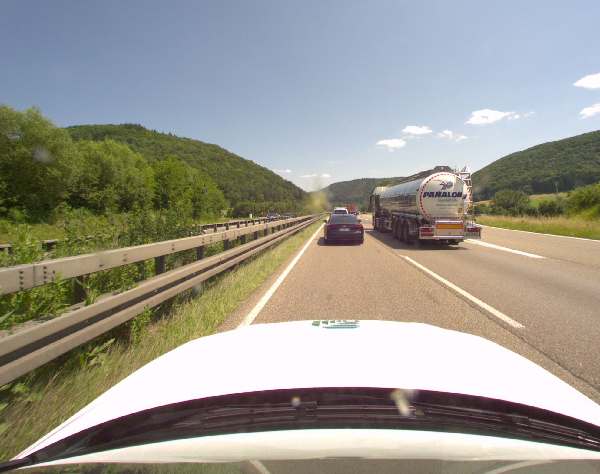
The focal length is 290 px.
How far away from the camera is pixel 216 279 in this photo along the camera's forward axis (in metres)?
6.62

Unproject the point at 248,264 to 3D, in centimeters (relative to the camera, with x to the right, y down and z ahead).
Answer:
(-126, 67, 785)

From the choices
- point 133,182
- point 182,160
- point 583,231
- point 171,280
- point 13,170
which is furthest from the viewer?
point 182,160

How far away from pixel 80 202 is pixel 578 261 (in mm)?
40865

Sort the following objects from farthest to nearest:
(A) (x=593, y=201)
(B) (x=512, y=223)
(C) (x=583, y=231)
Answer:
(A) (x=593, y=201)
(B) (x=512, y=223)
(C) (x=583, y=231)

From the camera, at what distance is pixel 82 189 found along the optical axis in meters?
32.6

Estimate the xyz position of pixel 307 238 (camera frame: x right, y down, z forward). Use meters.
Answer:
(0.51, 0.04, 16.38)

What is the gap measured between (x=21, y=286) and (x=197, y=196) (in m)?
52.6

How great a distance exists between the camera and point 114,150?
125ft

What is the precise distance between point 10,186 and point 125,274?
107 ft

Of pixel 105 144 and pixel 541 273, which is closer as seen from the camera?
pixel 541 273

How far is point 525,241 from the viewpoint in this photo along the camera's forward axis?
43.1 feet

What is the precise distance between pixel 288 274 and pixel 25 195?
1163 inches

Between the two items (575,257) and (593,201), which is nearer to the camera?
(575,257)

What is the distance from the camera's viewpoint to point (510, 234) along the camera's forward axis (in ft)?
56.0

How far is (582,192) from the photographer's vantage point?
31.9 meters

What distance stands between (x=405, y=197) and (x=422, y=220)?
1.84 metres

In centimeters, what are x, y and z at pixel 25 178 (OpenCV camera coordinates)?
(-2265, -497, 2693)

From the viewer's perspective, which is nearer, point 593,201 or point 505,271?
point 505,271

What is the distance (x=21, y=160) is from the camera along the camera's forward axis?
25.8 metres

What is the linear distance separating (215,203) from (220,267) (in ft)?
204

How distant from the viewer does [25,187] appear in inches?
1053

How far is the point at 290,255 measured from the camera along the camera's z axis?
34.1 feet
